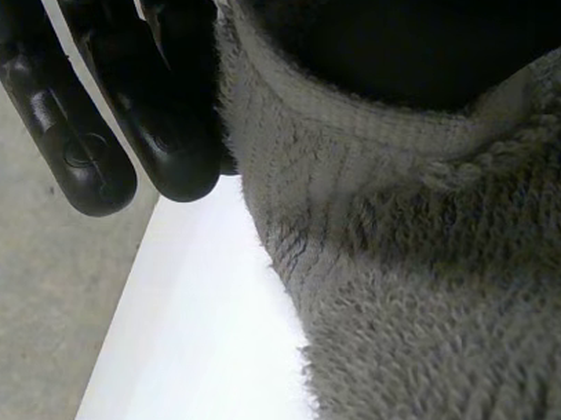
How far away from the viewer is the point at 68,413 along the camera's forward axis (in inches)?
20.62

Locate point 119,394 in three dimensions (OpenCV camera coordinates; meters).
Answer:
(-0.129, 0.148, 0.426)

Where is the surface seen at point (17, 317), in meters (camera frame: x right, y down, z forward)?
(-0.250, 0.102, 0.498)

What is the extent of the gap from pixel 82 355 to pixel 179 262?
0.191 metres

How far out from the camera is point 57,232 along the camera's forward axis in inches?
19.99

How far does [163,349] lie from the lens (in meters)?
0.376

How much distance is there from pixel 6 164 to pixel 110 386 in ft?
0.735

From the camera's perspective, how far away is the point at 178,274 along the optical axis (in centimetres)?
40.8

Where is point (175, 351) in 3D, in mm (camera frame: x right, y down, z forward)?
(-69, 94, 353)

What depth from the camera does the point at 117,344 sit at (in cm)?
48.5

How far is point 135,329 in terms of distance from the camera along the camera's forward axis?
1.474ft

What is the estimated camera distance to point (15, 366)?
0.500 metres

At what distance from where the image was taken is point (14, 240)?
0.492 meters

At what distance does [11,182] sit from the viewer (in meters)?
0.487
